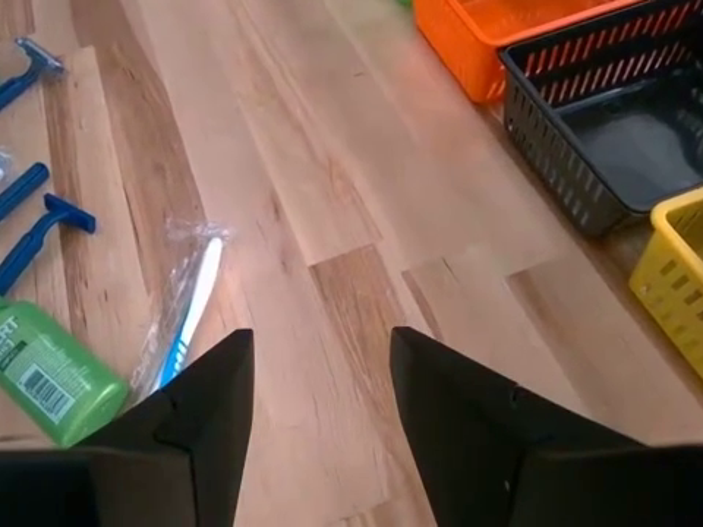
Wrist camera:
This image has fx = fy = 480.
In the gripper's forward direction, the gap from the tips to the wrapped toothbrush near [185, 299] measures 13 cm.
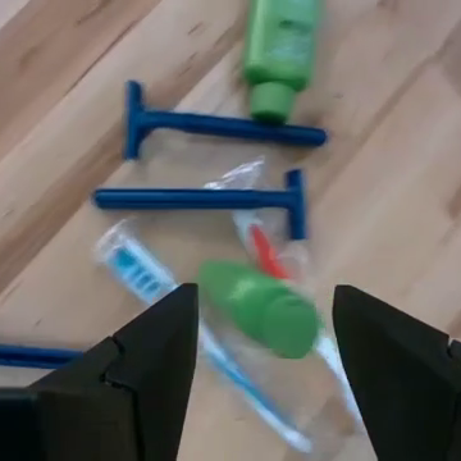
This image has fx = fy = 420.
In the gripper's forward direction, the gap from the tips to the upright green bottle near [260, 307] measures 4 cm.
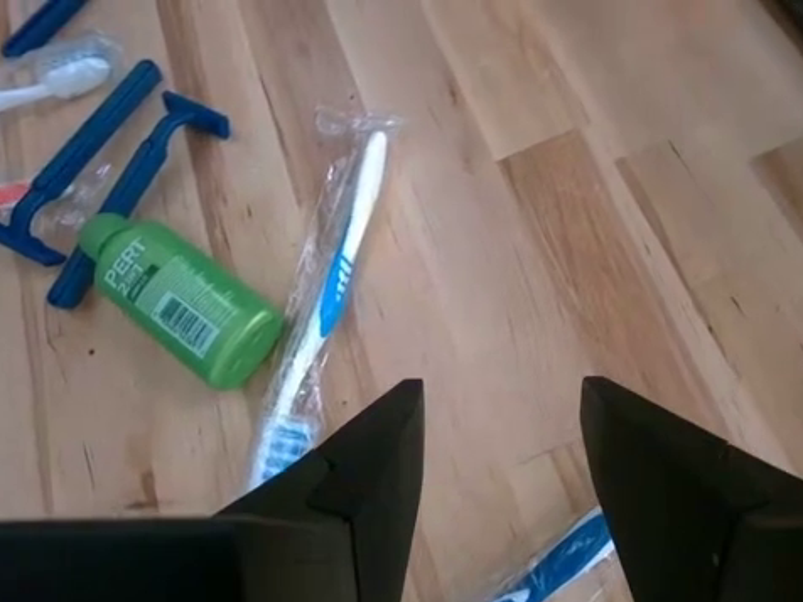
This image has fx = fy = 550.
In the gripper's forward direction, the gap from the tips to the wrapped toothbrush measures 11 cm.
